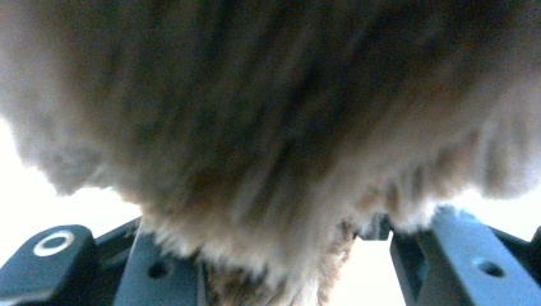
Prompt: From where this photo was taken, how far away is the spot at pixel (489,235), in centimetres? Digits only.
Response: 6.2

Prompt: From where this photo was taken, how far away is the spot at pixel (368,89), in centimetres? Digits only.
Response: 4.8

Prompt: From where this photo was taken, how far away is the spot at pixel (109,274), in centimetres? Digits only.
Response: 7.1

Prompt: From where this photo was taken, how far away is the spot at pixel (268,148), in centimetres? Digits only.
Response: 5.3

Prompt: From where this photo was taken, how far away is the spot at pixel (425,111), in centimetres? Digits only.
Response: 4.9

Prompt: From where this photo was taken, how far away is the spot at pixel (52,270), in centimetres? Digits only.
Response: 5.6

